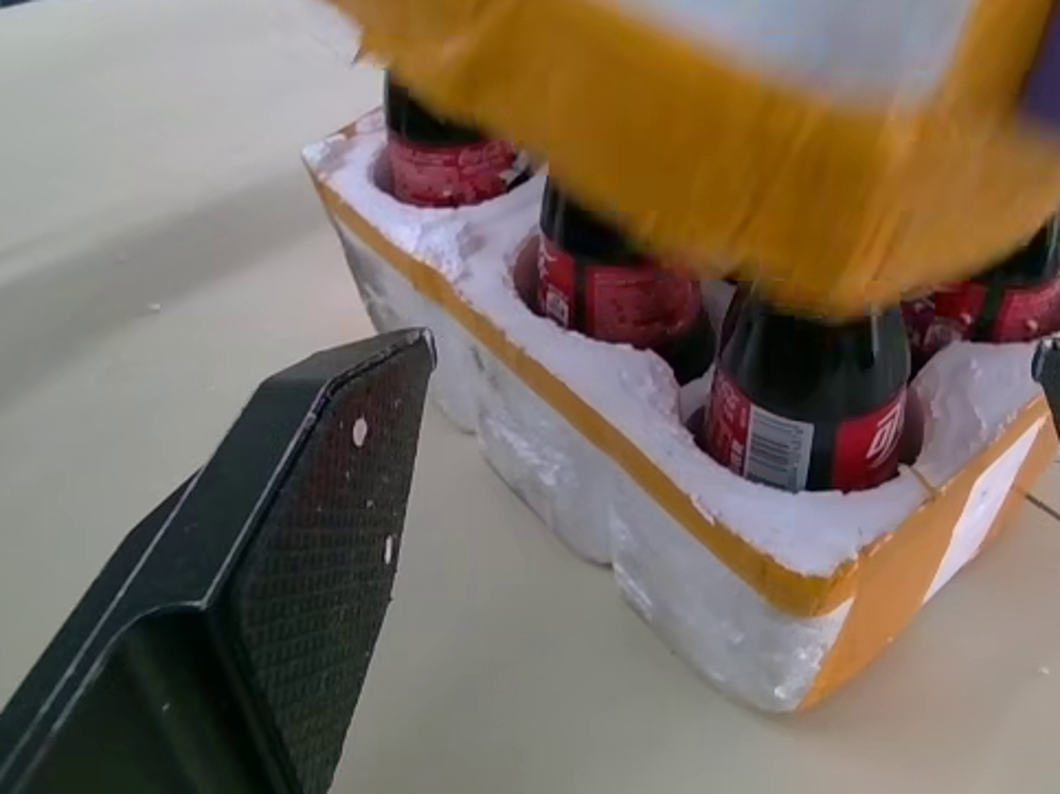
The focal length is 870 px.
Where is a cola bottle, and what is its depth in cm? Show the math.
Location: (806, 409)
Endpoints: (714, 383), (908, 407)
Apparent span = √((908 − 714)² + (407 − 383)²) = 195 px
Physical span ≈ 4.6 cm
Distance from the camera = focal length × physical span ÷ apparent span = 870 × 4.6 ÷ 195 = 20.5 cm
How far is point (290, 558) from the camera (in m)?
0.07
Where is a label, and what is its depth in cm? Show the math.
Location: (782, 452)
Endpoints: (708, 425), (897, 446)
Apparent span = √((897 − 708)² + (446 − 425)²) = 190 px
Physical span ≈ 4.6 cm
Distance from the camera = focal length × physical span ÷ apparent span = 870 × 4.6 ÷ 190 = 21.1 cm
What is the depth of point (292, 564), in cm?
6.6
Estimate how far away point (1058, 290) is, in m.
0.24
